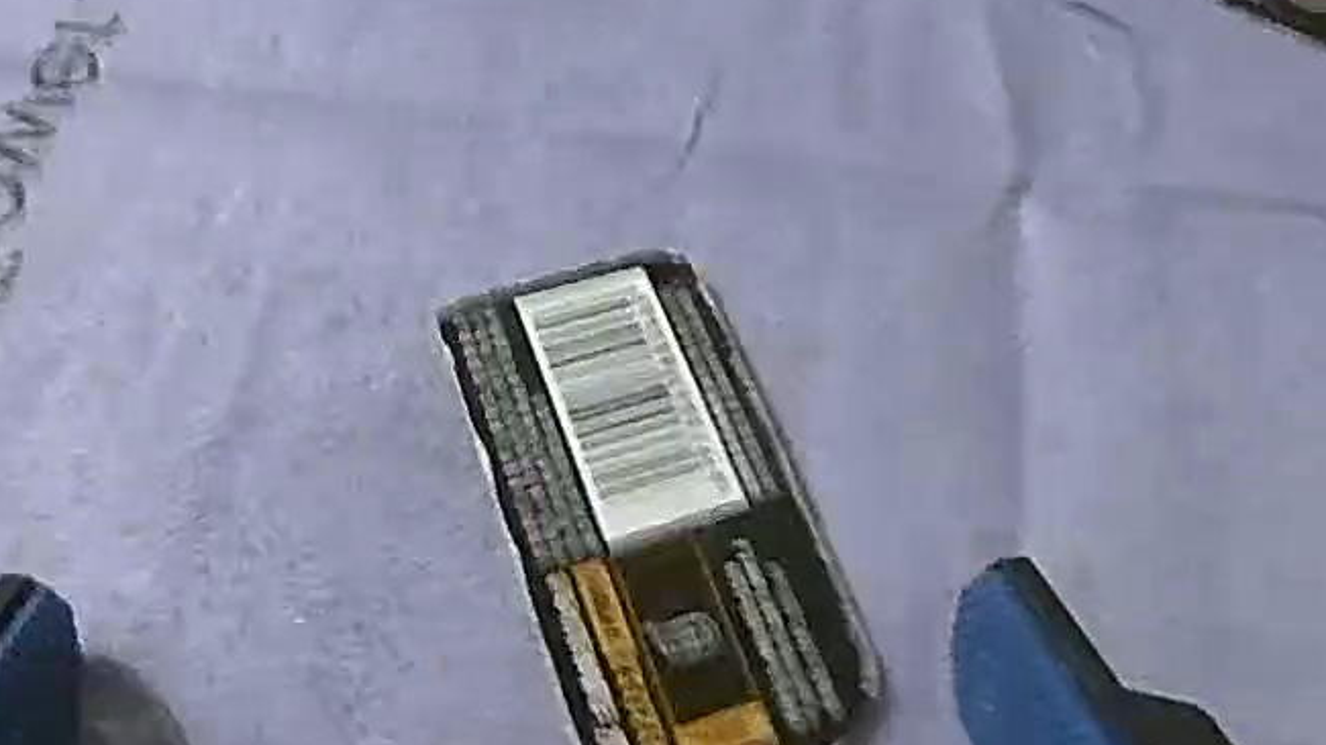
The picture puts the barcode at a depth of 5 inches.
